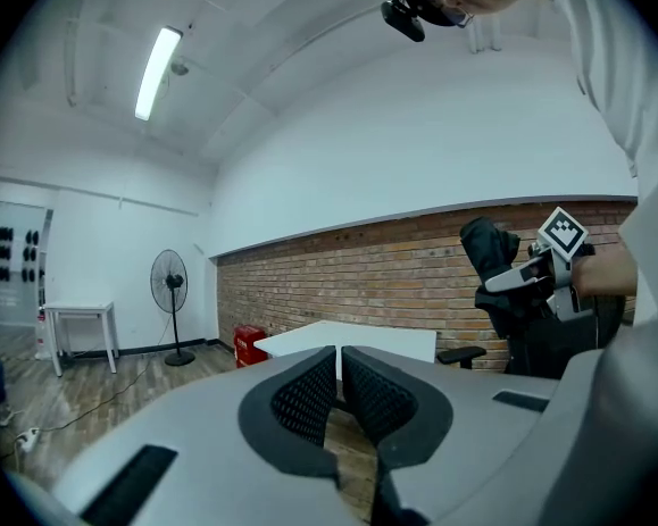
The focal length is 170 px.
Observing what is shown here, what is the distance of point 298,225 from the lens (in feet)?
4.27

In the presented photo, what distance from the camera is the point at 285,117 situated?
158.3 centimetres

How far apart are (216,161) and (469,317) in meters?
3.73

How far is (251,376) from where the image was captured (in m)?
0.07

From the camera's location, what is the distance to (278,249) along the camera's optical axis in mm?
1620

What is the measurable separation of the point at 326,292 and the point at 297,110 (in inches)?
75.18

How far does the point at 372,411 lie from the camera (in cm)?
7.2

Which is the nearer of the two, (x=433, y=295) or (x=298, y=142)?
(x=433, y=295)

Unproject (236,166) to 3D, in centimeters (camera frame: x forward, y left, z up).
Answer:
(207.9, 129.9, 135.5)

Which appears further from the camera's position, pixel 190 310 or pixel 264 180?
pixel 190 310

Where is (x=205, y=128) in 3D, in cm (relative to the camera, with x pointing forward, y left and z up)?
(170.3, 170.4, 182.6)

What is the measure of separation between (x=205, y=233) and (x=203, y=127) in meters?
1.55

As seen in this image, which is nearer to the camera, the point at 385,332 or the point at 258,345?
the point at 258,345

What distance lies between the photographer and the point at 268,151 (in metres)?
1.66

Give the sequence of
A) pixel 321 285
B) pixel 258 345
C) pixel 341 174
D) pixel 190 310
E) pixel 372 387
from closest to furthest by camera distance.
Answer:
pixel 372 387 < pixel 258 345 < pixel 341 174 < pixel 321 285 < pixel 190 310

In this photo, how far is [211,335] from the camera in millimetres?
2313

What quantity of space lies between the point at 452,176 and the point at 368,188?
49.1 cm

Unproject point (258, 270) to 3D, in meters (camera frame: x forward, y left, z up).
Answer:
(1.784, 0.760, -0.085)

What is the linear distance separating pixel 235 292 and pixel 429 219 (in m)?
2.21

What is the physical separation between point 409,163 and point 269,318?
1.73 m

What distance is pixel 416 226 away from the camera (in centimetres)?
95.3

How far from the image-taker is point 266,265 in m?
1.71

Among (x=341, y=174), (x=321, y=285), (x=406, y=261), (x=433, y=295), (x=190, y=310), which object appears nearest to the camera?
(x=433, y=295)
